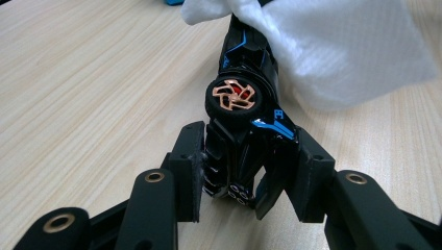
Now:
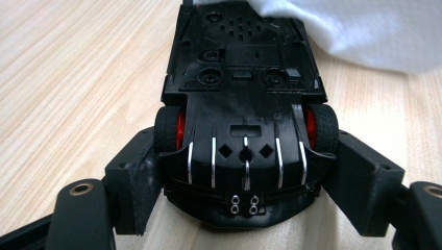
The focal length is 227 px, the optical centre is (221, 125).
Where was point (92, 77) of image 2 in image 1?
[135, 95]
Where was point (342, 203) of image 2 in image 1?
on the gripper
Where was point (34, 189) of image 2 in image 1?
[88, 180]
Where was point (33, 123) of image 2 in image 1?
[87, 128]
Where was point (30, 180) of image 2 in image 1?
[84, 173]
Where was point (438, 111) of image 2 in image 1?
[416, 146]
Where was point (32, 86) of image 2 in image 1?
[86, 99]
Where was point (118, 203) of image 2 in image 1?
on the gripper
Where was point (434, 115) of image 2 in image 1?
[412, 148]
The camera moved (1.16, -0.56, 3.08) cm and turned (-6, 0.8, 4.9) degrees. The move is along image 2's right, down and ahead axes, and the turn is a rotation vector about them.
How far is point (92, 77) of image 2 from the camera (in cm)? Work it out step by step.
In image 1: (135, 95)
Lens distortion: small
Corrected for the turn = (135, 95) rotated by (6, -0.8, -4.9) degrees = (126, 78)
Parallax in x = 126 - 92 = 34 px
Pixels from centre = 126 - 221 = -95 px
Depth = (focal length · move right - pixels from centre · move ahead) / parallax = (227 · 1.16 - (-95) · 3.08) / 34 = (263.32 - (-292.6)) / 34 = 555.92 / 34 = 16.4 cm
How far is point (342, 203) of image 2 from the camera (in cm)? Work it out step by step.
In image 1: it moves with the camera, so can't triangulate
Estimated depth ≈ 7.7 cm
